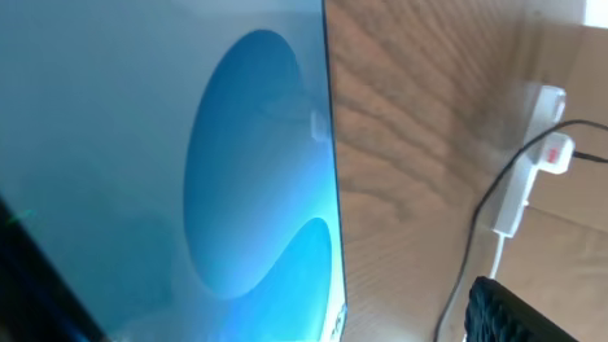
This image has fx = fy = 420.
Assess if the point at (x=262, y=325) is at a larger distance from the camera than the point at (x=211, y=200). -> yes
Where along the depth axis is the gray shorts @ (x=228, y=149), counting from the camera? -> I don't see any gray shorts in this image.
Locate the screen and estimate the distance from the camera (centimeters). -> (x=182, y=153), 8.7 cm
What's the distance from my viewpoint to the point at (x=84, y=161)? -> Measured from the camera, the point at (x=84, y=161) is 7.2 cm away.
